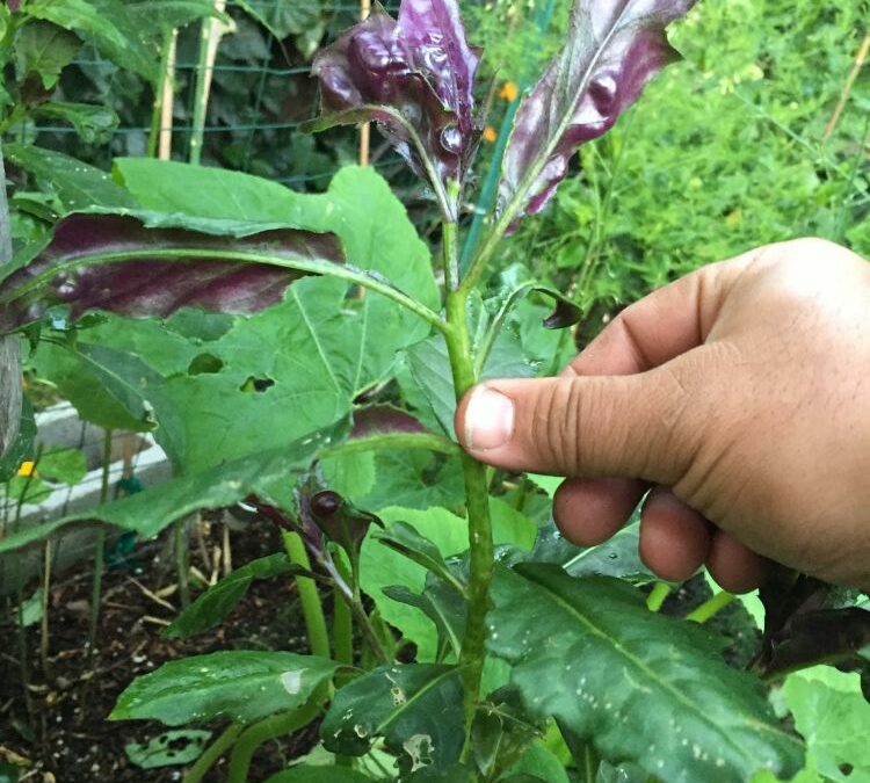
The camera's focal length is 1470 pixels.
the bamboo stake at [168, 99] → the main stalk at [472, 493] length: 0.52 metres
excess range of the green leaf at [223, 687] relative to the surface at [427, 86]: 0.06 metres
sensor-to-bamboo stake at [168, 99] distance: 0.85 metres
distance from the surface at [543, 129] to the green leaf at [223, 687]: 0.19 metres
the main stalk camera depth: 0.39 metres
